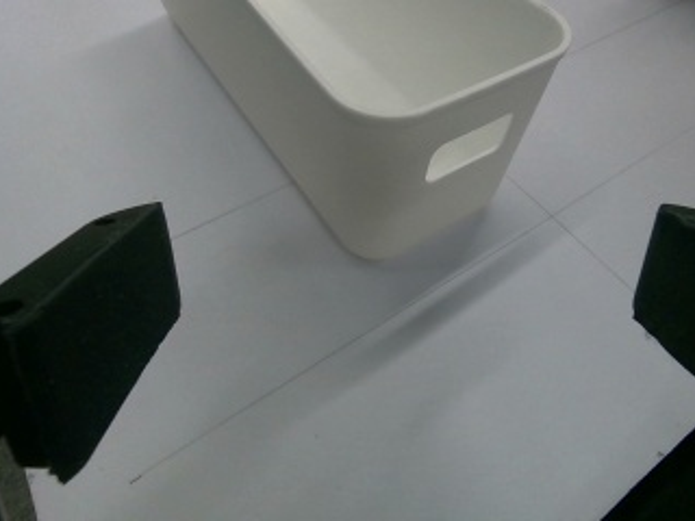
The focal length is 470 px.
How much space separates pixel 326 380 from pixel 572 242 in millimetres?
139

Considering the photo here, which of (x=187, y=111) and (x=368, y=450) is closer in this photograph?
(x=368, y=450)

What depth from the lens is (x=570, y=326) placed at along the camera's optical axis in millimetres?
206

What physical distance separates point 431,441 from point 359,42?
0.246 metres

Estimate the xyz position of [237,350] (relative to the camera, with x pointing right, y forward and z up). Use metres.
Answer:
(-0.046, 0.203, -0.038)

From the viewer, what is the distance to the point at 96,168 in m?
0.260

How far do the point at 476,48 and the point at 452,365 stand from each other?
144 millimetres

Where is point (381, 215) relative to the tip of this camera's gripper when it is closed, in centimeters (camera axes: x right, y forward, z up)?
(0.2, 8.1, 1.3)

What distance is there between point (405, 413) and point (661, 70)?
11.47 inches

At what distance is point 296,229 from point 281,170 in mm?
41

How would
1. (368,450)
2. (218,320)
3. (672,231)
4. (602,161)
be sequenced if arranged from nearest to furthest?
1. (672,231)
2. (368,450)
3. (218,320)
4. (602,161)

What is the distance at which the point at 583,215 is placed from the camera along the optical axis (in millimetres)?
239

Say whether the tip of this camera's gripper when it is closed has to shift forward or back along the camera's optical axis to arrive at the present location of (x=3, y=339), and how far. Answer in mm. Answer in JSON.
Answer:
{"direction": "back", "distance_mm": 48}

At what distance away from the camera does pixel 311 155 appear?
19.8 centimetres

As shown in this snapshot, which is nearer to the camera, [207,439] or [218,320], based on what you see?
[207,439]

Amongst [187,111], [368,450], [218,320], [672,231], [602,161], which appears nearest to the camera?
[672,231]

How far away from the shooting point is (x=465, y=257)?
226 millimetres

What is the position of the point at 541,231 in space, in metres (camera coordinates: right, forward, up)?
(0.099, 0.234, 0.015)

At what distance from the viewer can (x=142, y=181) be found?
255mm

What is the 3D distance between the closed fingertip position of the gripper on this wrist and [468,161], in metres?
0.095

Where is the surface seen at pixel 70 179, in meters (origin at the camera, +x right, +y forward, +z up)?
(-0.145, 0.256, 0.043)

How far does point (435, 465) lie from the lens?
0.579 feet

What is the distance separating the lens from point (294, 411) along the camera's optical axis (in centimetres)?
18.9

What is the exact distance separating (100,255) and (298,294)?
14.5 centimetres

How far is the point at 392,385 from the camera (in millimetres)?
194

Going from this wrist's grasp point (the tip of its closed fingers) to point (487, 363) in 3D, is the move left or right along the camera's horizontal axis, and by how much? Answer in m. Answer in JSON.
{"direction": "right", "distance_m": 0.049}

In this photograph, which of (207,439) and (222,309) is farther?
(222,309)
